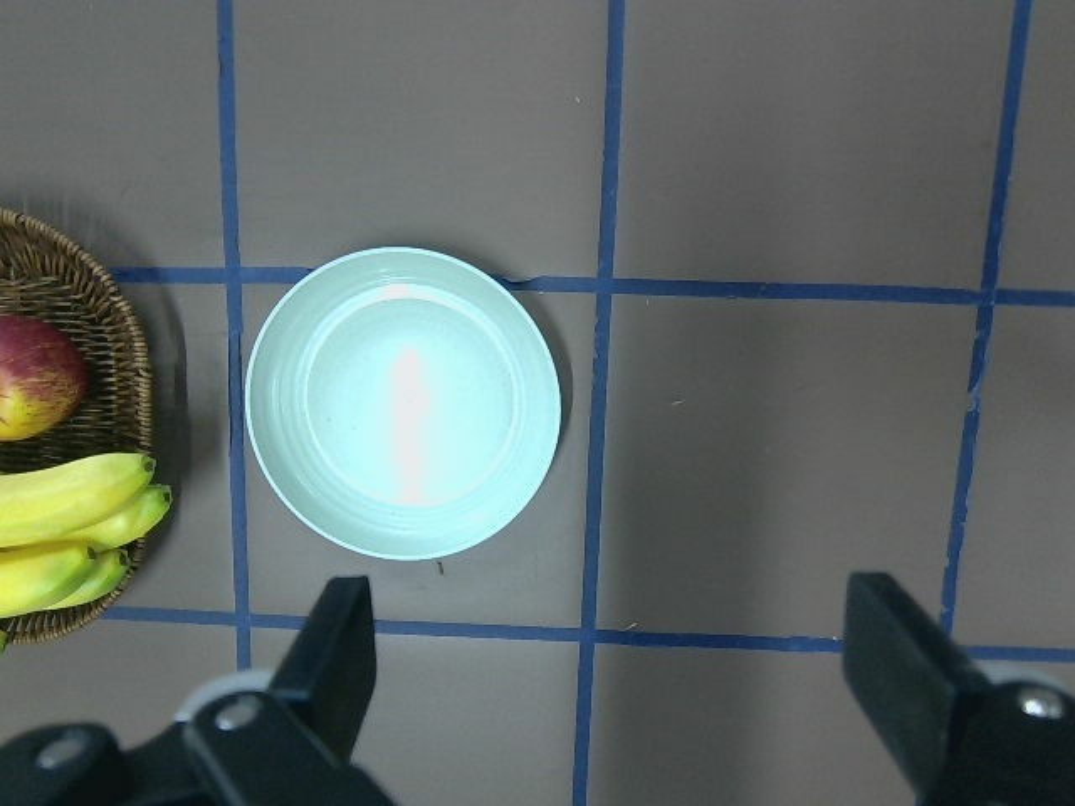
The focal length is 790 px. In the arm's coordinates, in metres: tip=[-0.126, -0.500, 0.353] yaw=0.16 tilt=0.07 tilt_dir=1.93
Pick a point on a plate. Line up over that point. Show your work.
Plate: pixel (405, 390)
Where the gripper would land: (589, 385)
Gap right in the image ~ -0.119 m
Gap up in the image ~ -0.002 m
Image right, in the arm's axes = (cos(yaw), sin(yaw)) = (cos(0.16), sin(0.16)) = (0.987, 0.159)
Image up, in the arm's axes = (-sin(yaw), cos(yaw)) = (-0.159, 0.987)
Move = gap right * image right + gap up * image up = -0.119 * (0.987, 0.159) + (-0.002) * (-0.159, 0.987) = (-0.117, -0.021) m
New position = tip + move = (-0.126, -0.500) + (-0.117, -0.021) = (-0.243, -0.521) m
Length of the move = sqrt((-0.117)**2 + (-0.021)**2) = 0.119 m
Already lined up (within 0.02 m)? 0.119 >= 0.02, so no
